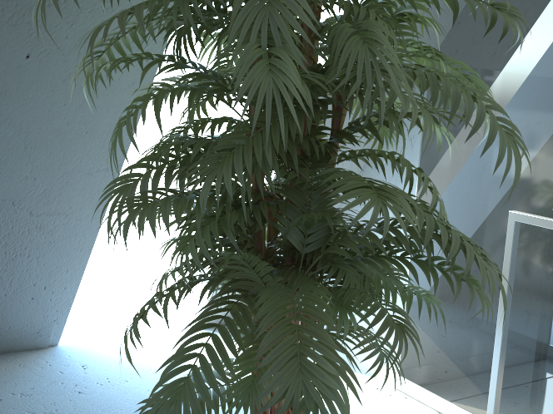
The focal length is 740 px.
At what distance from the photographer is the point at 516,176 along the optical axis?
1271mm

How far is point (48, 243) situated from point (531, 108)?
183 centimetres

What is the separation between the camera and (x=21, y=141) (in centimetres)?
242

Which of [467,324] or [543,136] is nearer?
[543,136]

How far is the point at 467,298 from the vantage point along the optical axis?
2.76m

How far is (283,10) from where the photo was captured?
1.21 meters

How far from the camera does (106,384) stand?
2.96m

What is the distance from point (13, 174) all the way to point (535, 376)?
189cm

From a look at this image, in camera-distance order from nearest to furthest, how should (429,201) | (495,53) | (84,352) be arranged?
(495,53), (429,201), (84,352)

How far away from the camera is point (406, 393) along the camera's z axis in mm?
3045

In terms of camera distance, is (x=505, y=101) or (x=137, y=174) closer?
(x=137, y=174)

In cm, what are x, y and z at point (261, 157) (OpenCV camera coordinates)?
(-3, -9, 136)

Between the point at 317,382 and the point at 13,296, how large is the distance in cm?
211

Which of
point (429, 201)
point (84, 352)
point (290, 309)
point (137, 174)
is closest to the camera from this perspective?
point (290, 309)

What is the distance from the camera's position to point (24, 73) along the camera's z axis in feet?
7.33

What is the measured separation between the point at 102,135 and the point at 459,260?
4.54ft

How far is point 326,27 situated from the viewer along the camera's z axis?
1.45 meters

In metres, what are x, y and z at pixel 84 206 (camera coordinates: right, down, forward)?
(-0.70, 0.00, 2.76)

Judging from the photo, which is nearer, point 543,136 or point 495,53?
point 543,136

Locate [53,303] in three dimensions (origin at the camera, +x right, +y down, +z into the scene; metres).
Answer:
(-0.91, 0.39, 3.12)

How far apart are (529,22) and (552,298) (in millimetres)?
950

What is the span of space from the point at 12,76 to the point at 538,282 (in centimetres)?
181

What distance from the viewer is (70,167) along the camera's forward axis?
2589 millimetres
